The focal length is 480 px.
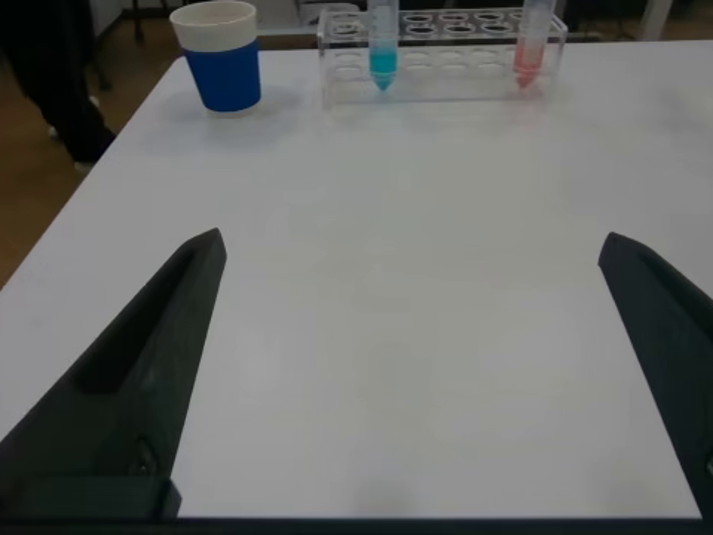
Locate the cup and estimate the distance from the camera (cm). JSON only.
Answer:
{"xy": [222, 55], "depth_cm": 44.0}

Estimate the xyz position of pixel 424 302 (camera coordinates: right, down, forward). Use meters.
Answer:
(0.043, 0.022, 0.299)

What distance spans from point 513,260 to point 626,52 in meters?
0.436

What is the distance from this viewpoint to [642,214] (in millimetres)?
351

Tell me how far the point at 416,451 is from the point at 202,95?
40.6cm

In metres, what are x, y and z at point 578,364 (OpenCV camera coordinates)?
(0.123, 0.054, 0.260)

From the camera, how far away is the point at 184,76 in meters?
0.567

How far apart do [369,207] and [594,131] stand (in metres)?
0.242

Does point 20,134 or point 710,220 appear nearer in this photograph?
point 710,220

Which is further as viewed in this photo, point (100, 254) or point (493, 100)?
point (493, 100)

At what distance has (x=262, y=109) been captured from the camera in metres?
0.500

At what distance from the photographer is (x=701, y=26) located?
271.4 centimetres

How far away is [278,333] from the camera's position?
0.939 ft

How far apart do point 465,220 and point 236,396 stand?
0.666ft

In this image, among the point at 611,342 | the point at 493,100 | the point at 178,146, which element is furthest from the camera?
the point at 493,100

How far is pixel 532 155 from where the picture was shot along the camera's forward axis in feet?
1.366

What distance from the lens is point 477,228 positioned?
347 mm

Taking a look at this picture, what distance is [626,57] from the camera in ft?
1.872
